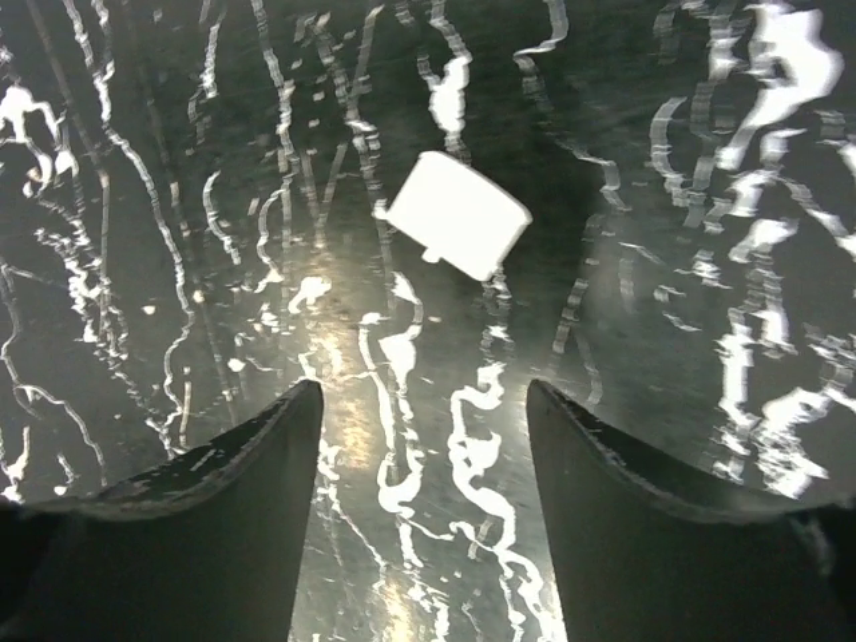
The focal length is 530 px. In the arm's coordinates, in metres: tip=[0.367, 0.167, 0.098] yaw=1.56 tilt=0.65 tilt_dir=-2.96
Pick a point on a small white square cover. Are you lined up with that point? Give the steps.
Small white square cover: at (468, 221)
Spot straight below the gripper: (459, 325)
Offset right in the picture ≈ 0.005 m
Offset up in the picture ≈ 0.045 m
Picture right, in the arm's axes = (cos(yaw), sin(yaw)) = (cos(1.56), sin(1.56)) = (0.011, 1.000)
Picture up, in the arm's axes = (-sin(yaw), cos(yaw)) = (-1.000, 0.011)
Move = offset right × picture right + offset up × picture up = 0.005 × (0.011, 1.000) + 0.045 × (-1.000, 0.011) = (-0.045, 0.005) m
Goal = tip + move = (0.367, 0.167) + (-0.045, 0.005) = (0.322, 0.172) m
Length of the move = √((-0.045)² + 0.005²) = 0.045 m
Lined up (within 0.02 m)? 0.045 ≥ 0.02, so no
